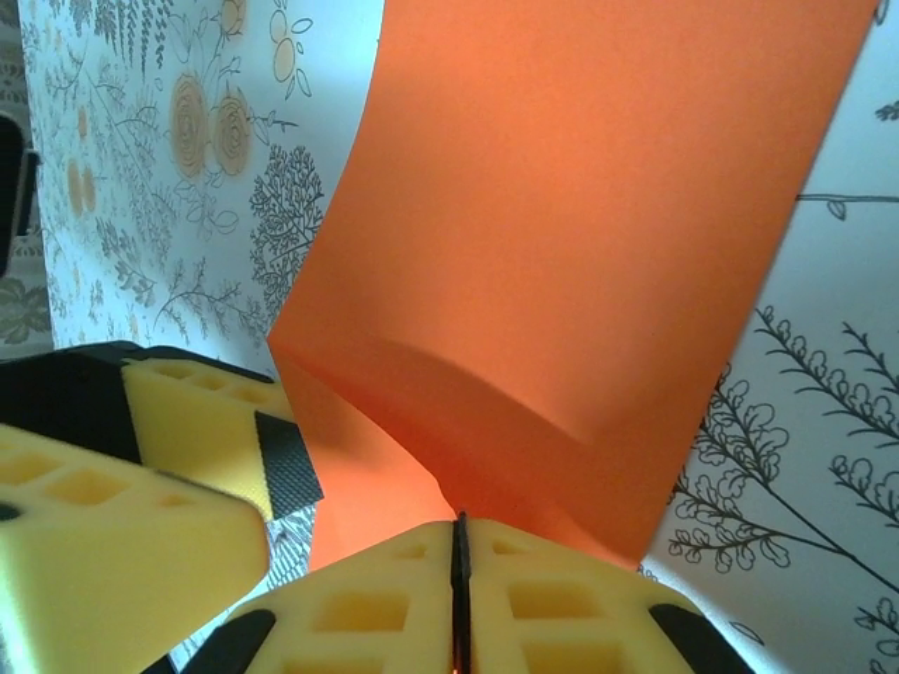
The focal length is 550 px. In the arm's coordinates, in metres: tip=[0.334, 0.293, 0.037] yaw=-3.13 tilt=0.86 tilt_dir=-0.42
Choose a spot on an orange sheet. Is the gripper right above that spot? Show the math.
Orange sheet: at (526, 288)
Going straight down, the gripper lands at: (537, 507)
Offset right in the picture: about -0.003 m
Offset up in the picture: about 0.043 m
Picture right, in the arm's axes = (cos(yaw), sin(yaw)) = (cos(-3.13), sin(-3.13)) = (-1.000, -0.012)
Picture up, in the arm's axes = (-sin(yaw), cos(yaw)) = (0.012, -1.000)
Move = offset right * picture right + offset up * picture up = -0.003 * (-1.000, -0.012) + 0.043 * (0.012, -1.000) = (0.004, -0.043) m
Target = tip + move = (0.334, 0.293) + (0.004, -0.043) = (0.338, 0.250) m
Length of the move = sqrt(0.004^2 + (-0.043)^2) = 0.043 m
Lined up (within 0.02 m)? 0.043 >= 0.02, so no
